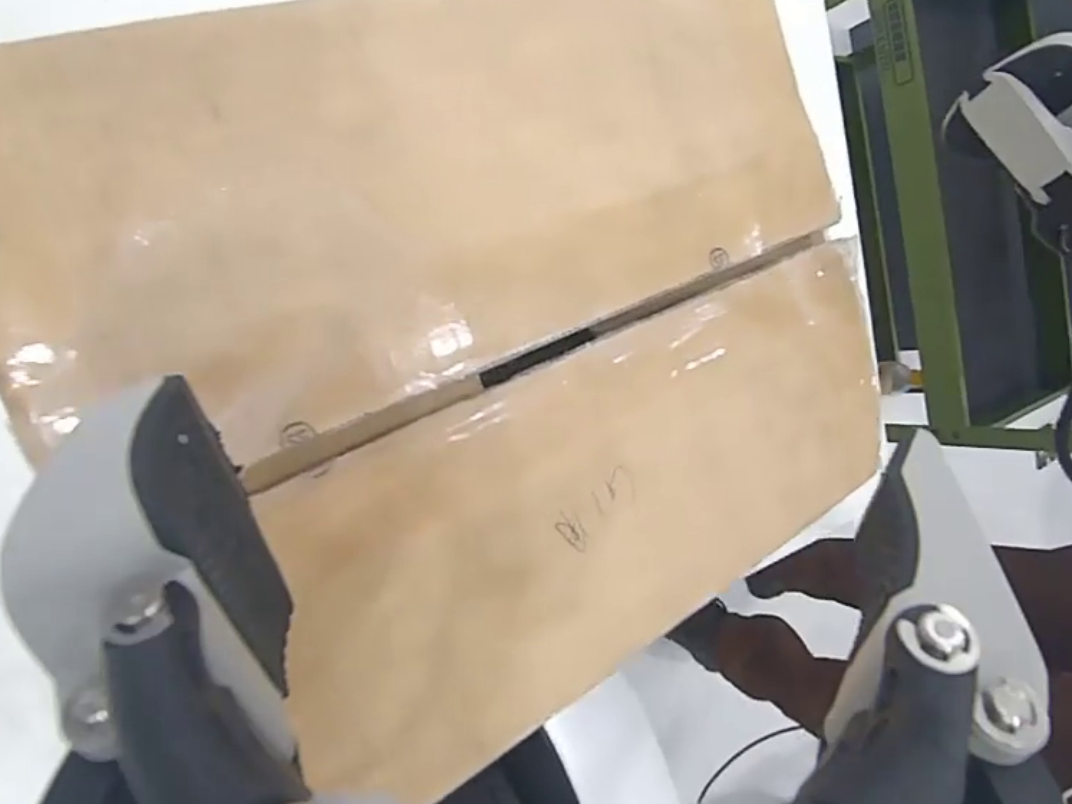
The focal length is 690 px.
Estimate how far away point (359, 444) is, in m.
0.202
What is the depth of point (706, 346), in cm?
27.1
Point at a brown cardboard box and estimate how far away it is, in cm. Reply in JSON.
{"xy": [332, 213], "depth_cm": 19.6}
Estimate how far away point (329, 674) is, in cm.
19.8
